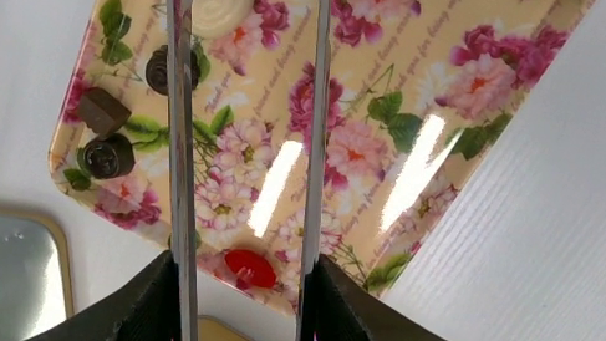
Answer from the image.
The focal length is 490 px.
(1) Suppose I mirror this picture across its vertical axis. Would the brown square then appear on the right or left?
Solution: right
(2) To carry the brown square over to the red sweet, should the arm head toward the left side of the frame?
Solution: no
